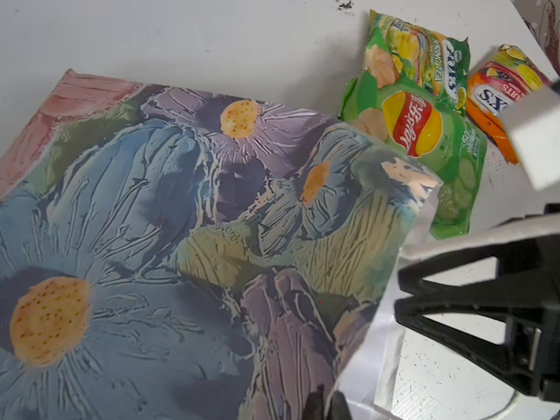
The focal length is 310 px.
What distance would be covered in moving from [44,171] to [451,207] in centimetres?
33.9

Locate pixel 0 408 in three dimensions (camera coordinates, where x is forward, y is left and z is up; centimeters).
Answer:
(13.8, 11.0, -7.5)

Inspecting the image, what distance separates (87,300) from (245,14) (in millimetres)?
391

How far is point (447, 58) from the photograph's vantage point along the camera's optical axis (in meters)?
0.423

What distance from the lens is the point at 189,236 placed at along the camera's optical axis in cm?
15.8

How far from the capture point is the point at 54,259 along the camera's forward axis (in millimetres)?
164

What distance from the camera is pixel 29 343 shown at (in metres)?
0.146

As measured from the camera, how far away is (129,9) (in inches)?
15.84

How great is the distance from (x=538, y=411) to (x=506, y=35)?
541 millimetres

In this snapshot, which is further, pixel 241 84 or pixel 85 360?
pixel 241 84

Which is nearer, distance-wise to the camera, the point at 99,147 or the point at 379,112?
the point at 99,147

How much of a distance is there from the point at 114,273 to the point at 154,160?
5.8cm

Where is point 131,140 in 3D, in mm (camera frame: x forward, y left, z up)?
(188, 80, 35)

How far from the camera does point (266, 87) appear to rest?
39.5 cm

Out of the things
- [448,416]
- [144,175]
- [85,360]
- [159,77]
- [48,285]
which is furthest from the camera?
[159,77]

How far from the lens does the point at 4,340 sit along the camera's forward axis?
0.151m

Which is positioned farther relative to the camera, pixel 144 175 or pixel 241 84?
pixel 241 84

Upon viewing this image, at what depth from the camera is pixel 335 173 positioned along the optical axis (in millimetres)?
133

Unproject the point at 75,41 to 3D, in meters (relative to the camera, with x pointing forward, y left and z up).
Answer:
(0.379, 0.213, 0.167)

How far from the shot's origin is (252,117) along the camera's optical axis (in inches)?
6.83

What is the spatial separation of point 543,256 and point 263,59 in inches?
14.36

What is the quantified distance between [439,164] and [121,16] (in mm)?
392

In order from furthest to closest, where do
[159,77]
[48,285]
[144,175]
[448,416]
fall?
1. [159,77]
2. [448,416]
3. [144,175]
4. [48,285]
